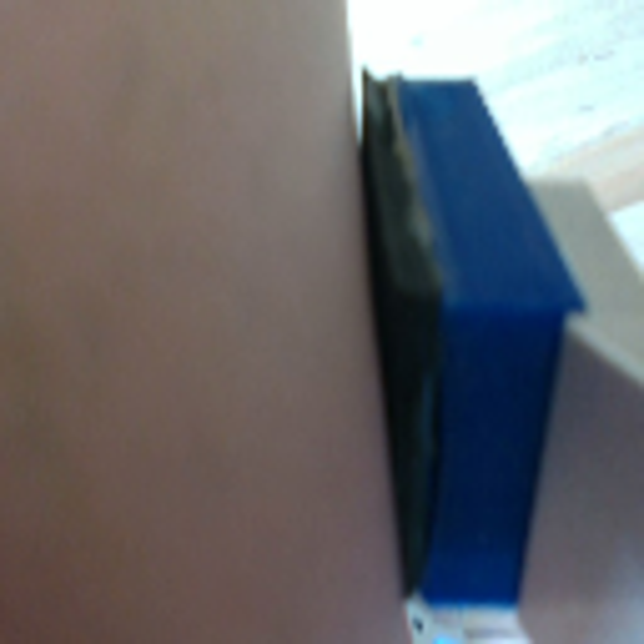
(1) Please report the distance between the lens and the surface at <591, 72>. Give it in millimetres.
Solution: 315 mm.
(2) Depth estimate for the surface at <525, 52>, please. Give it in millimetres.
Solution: 311 mm.
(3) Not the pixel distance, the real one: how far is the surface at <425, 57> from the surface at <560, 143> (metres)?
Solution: 0.082 m.
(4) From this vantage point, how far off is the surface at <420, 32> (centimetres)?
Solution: 30.6 cm.
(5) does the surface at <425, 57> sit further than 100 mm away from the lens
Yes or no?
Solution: Yes.
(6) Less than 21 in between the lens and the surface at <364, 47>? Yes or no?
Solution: Yes.
